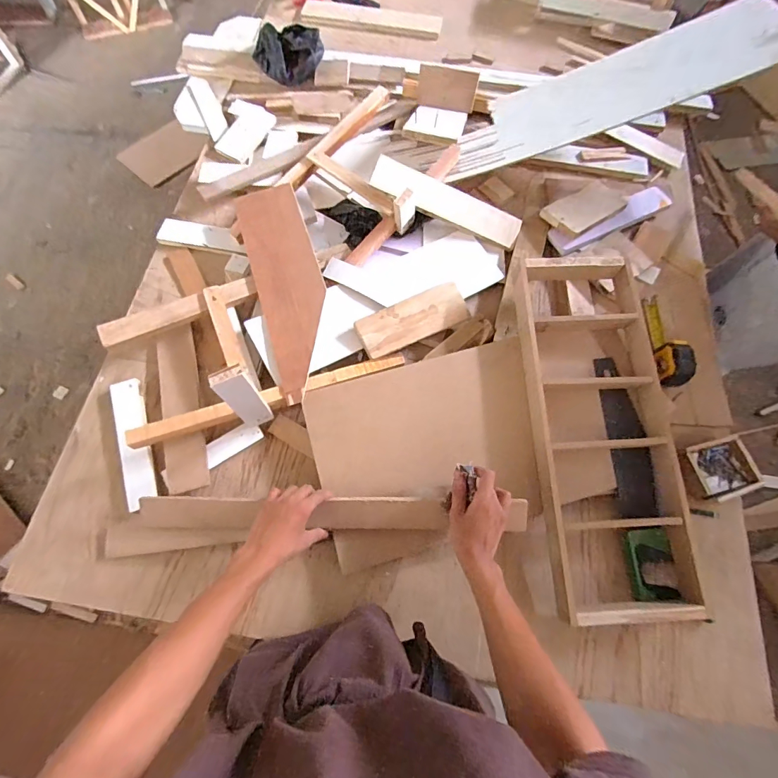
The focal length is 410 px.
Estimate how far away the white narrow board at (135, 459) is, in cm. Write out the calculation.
Endpoints: (118, 382), (138, 511)
Actual size ≈ 23.1 cm
Size in the image = √((138 - 118)² + (511 - 382)²) = 131 px
Depth = focal length × actual size / size in the image = 410 × 23.1 / 131 = 72.3 cm
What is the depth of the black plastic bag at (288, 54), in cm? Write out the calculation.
Endpoints: (252, 55), (323, 55)
Actual size ≈ 18.5 cm
Size in the image = 323 - 252 = 71 px
Depth = focal length × actual size / size in the image = 410 × 18.5 / 71 = 106.8 cm
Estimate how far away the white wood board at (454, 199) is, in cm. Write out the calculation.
Endpoints: (374, 169), (516, 236)
Actual size ≈ 32.9 cm
Size in the image = √((516 - 374)² + (236 - 169)²) = 157 px
Depth = focal length × actual size / size in the image = 410 × 32.9 / 157 = 85.9 cm
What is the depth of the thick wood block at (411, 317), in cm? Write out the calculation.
Endpoints: (362, 345), (463, 299)
Actual size ≈ 21.7 cm
Size in the image = √((463 - 362)² + (345 - 299)²) = 111 px
Depth = focal length × actual size / size in the image = 410 × 21.7 / 111 = 80.2 cm
